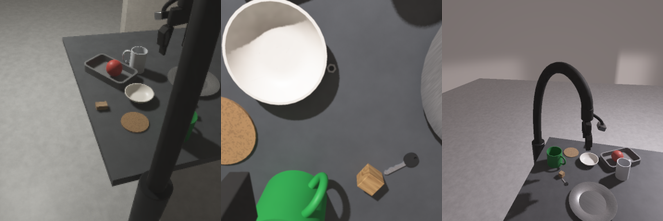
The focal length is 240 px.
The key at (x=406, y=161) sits 307 mm from the camera.
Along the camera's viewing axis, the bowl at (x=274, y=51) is 268 mm out.
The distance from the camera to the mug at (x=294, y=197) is 276 mm.
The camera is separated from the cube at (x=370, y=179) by 295 mm.
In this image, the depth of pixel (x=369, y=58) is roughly 268 mm.
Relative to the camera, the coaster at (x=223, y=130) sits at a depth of 306 mm.
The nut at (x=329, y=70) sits 270 mm from the camera.
